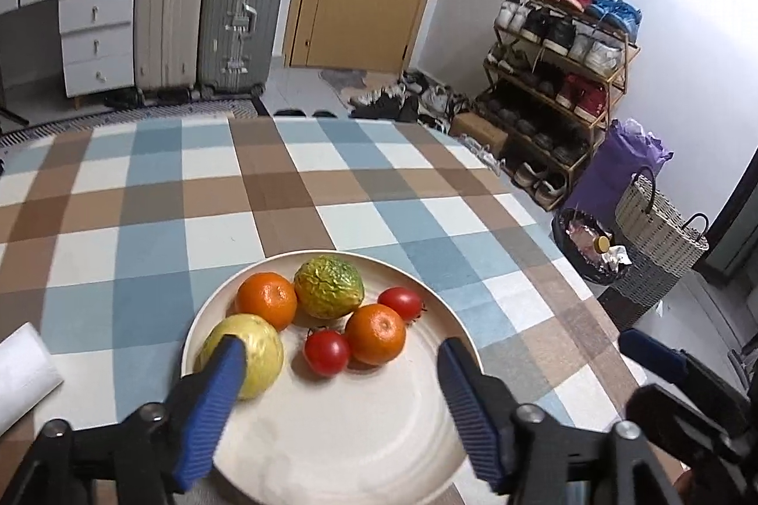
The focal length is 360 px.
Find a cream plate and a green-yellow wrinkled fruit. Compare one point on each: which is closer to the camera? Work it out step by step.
Cream plate: at (350, 463), depth ~ 22.6 cm
Green-yellow wrinkled fruit: at (328, 286), depth ~ 28.1 cm
Depths: 22.6 < 28.1
Closer to the camera: cream plate
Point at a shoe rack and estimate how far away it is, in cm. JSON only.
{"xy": [554, 74], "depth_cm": 149.4}
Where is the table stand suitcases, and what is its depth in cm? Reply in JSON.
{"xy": [211, 21], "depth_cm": 143.1}
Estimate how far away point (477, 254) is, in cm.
43.3
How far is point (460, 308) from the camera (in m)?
0.361
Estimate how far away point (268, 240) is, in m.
0.376
